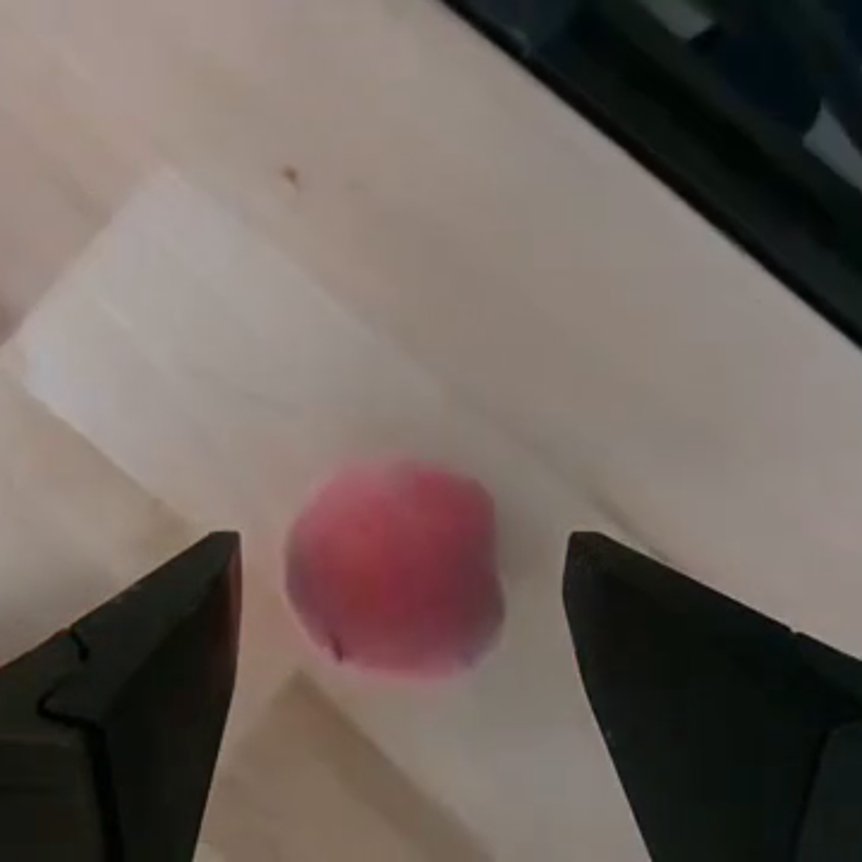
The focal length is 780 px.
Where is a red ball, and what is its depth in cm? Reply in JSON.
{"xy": [393, 535], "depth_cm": 12.4}
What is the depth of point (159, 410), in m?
0.13
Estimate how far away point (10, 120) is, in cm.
12.6
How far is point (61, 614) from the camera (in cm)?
12.3
